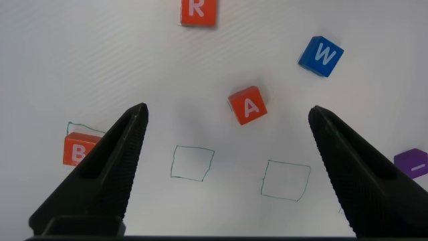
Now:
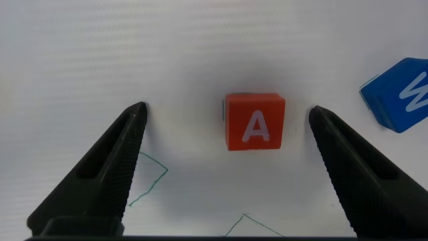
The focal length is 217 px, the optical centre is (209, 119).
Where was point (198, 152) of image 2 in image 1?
[227, 134]
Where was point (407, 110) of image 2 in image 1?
[324, 64]
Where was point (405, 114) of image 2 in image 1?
[324, 67]
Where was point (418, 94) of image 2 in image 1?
[324, 54]
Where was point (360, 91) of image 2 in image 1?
[298, 63]
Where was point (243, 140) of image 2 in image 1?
[246, 116]
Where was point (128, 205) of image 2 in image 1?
[201, 180]
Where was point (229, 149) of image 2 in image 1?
[240, 124]
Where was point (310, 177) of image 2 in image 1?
[296, 122]
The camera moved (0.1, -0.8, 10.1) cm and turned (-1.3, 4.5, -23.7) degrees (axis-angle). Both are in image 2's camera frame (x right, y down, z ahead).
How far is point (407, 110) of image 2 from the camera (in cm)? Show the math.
In image 1: (324, 64)
Lens distortion: small
Corrected for the turn = (324, 64) rotated by (1.3, -4.5, 23.7) degrees = (316, 107)
Parallax in x = 316 − 407 = -91 px
Pixels from centre = 316 − 209 = 107 px
Depth = (focal length × move right − pixels from centre × move ahead) ÷ parallax = (217 × 0.1 − 107 × 10.1) ÷ (-91) = (21.7 − 1080.7) ÷ (-91) = -1059 ÷ (-91) = 11.6 cm
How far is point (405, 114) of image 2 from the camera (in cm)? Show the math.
In image 1: (324, 67)
Lens distortion: small
Corrected for the turn = (324, 67) rotated by (1.3, -4.5, 23.7) degrees = (315, 110)
Parallax in x = 315 − 405 = -90 px
Pixels from centre = 315 − 209 = 106 px
Depth = (focal length × move right − pixels from centre × move ahead) ÷ parallax = (217 × 0.1 − 106 × 10.1) ÷ (-90) = (21.7 − 1070.6) ÷ (-90) = -1048.9 ÷ (-90) = 11.7 cm
